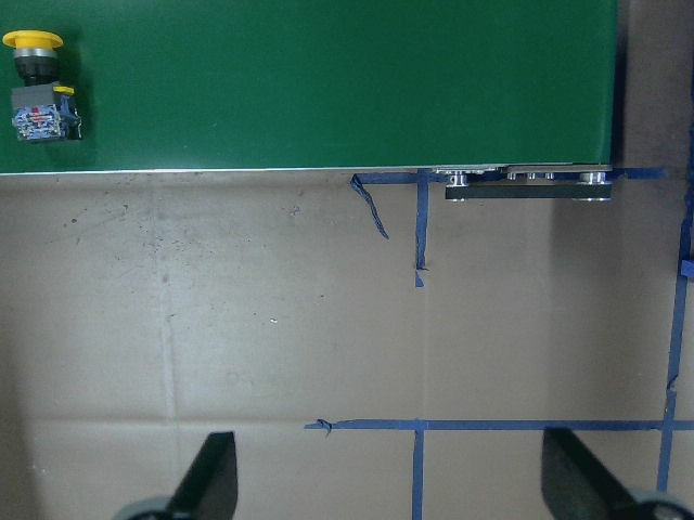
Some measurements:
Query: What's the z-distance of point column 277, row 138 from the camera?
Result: 38.9 centimetres
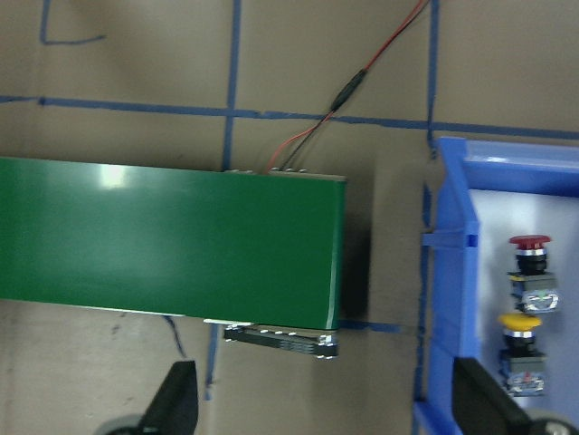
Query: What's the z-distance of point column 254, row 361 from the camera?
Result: 49.1 centimetres
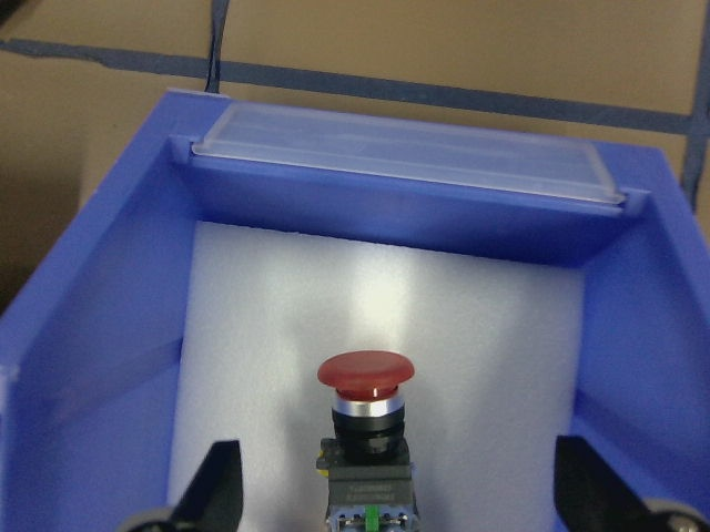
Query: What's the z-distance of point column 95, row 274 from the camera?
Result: 15.0 centimetres
